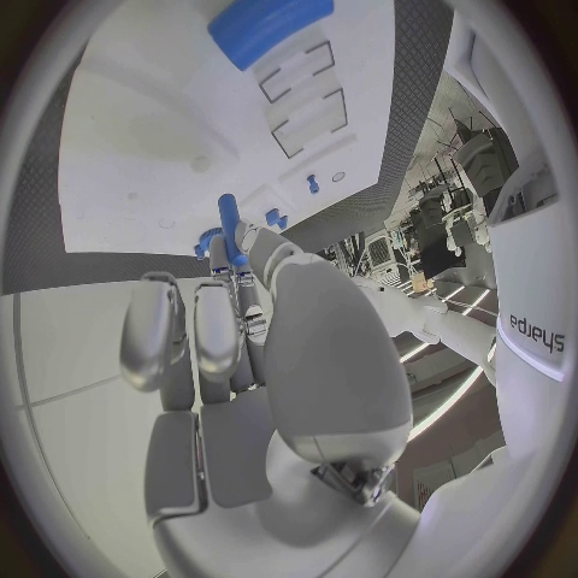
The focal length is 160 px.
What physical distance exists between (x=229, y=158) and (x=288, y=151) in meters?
0.061

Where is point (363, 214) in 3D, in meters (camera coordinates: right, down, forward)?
(0.244, -0.180, 0.442)

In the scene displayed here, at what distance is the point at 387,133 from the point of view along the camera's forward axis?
0.518 ft

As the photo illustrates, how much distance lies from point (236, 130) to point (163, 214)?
0.130 m

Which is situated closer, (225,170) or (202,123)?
(202,123)

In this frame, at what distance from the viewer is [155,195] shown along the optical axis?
13.5 cm

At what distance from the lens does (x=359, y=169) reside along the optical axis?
22.1 cm

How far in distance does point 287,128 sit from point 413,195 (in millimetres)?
2460

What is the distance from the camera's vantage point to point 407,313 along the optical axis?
34.7cm

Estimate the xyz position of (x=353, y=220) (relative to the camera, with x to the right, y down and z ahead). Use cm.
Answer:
(22.2, -17.1, 46.8)

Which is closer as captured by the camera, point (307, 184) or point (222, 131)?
point (222, 131)

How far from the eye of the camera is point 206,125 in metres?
0.100

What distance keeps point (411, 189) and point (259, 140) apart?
2476 mm

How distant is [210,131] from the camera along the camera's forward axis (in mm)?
106

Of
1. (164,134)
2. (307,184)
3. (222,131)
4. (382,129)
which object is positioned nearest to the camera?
(164,134)

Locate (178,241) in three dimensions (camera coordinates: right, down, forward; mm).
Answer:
(-181, -65, 243)

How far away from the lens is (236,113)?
10.2 centimetres

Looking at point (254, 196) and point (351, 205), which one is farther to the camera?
point (351, 205)

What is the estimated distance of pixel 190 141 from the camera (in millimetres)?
104

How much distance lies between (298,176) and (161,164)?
166 mm

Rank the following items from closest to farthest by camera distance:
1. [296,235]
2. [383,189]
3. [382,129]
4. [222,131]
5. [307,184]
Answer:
[222,131], [382,129], [307,184], [383,189], [296,235]

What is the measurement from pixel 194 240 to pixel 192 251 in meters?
0.039

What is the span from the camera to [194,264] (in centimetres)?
36.1
